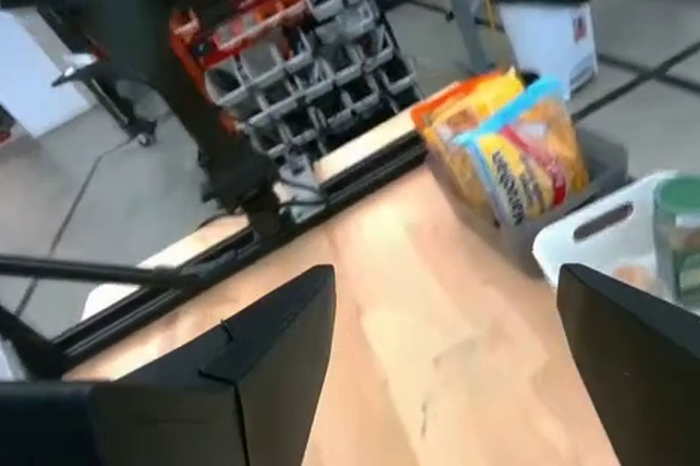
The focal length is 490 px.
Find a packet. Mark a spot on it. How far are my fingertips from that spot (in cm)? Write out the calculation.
Where the fingertips would meet: pixel (445, 284), depth ≈ 10.9 cm
Packet: pixel (524, 153), depth ≈ 47.0 cm
Ahead = object depth - fingertip depth = 47.0 - 10.9 = 36.1 cm
Right of the fingertips ≈ 11.1 cm
Down from the fingertips ≈ -6.5 cm
Total distance = sqrt(ahead^2 + right^2 + down^2) = sqrt(36.1^2 + 11.1^2 + (-6.5)^2) = 38.3 cm
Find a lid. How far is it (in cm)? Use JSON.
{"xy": [690, 197], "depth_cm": 33.4}
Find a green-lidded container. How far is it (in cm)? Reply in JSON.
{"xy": [693, 229], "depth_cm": 32.9}
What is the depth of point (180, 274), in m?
0.68
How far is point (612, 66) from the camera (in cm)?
238.7
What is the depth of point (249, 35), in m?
2.18
